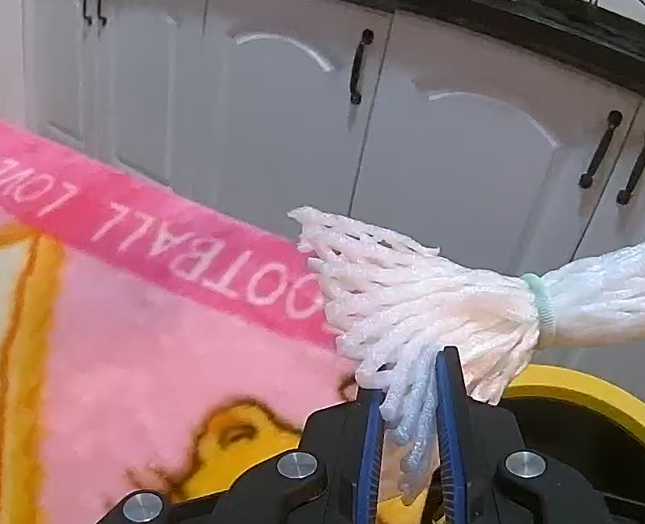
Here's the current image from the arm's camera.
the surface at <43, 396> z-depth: 24.7 centimeters
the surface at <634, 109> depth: 56.3 centimeters
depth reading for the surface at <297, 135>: 89.2 centimeters
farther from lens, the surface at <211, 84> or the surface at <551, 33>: The surface at <211, 84>
